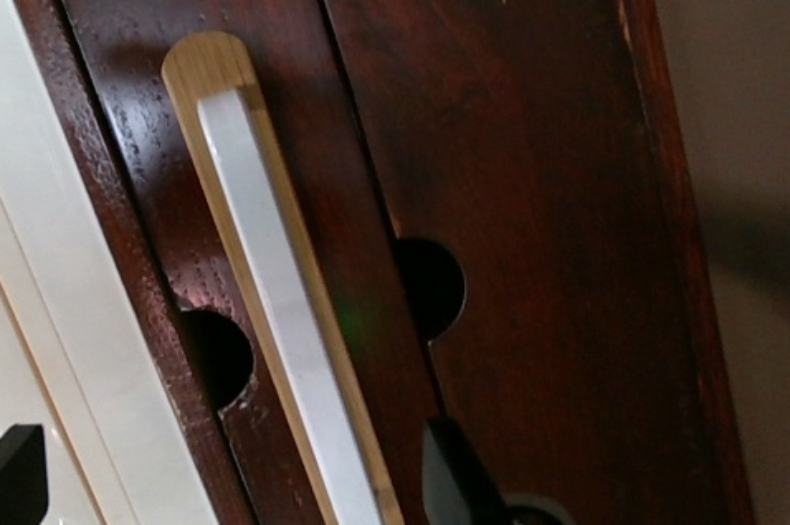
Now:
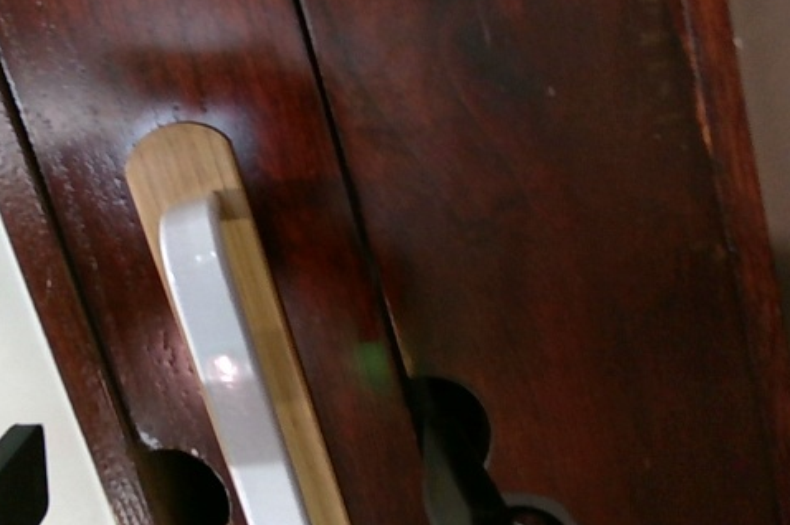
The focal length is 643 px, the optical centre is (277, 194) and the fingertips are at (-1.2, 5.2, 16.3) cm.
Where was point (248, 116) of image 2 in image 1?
[261, 25]
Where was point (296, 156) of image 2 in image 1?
[300, 57]
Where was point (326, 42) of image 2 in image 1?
out of view
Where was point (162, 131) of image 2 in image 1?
[192, 38]
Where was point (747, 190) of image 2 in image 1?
[660, 80]
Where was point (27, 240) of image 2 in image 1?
[79, 132]
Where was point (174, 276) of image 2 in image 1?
[217, 151]
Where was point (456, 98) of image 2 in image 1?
[429, 6]
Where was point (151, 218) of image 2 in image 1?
[185, 110]
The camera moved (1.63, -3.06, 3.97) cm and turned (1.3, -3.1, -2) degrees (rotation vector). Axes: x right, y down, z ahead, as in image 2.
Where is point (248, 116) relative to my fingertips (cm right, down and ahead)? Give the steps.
In image 1: (261, 25)
Lens distortion: small
With the camera's turn undone = (261, 25) rotated by (-1.3, 3.1, 2) degrees = (301, 41)
Shift in y = 41 - 116 = -75 px
Pixels from centre = 41 - 194 = -153 px
Depth = (focal length * move down - pixels from centre * move ahead) / shift = (643 * (-3.06) - (-153) * 3.97) / (-75) = (-1967.58 - (-607.41)) / (-75) = -1360.17 / (-75) = 18.1 cm
Right of the camera = (x - centre x) * depth / focal length = (248 - 277) * 18.1 / 643 = -0.8 cm
Down from the camera = (y - centre y) * depth / focal length = (116 - 194) * 18.1 / 643 = -2.2 cm
Offset = (right, down, depth) - fingertips = (-0.8, -2.2, 18.1) - (-1.2, 5.2, 16.3) = (0.4, -7.4, 1.8) cm
Between the fingers? no
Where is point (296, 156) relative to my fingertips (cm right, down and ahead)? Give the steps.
In image 1: (300, 57)
Lens distortion: small
With the camera's turn undone = (300, 57) rotated by (-1.3, 3.1, 2) degrees = (339, 73)
Shift in y = 73 - 156 = -83 px
Pixels from centre = 73 - 194 = -121 px
Depth = (focal length * move down - pixels from centre * move ahead) / shift = (643 * (-3.06) - (-121) * 3.97) / (-83) = (-1967.58 - (-480.37)) / (-83) = -1487.21 / (-83) = 17.9 cm
Right of the camera = (x - centre x) * depth / focal length = (296 - 277) * 17.9 / 643 = 0.5 cm
Down from the camera = (y - centre y) * depth / focal length = (156 - 194) * 17.9 / 643 = -1.1 cm
Offset = (right, down, depth) - fingertips = (0.5, -1.1, 17.9) - (-1.2, 5.2, 16.3) = (1.7, -6.3, 1.6) cm
Between the fingers? no
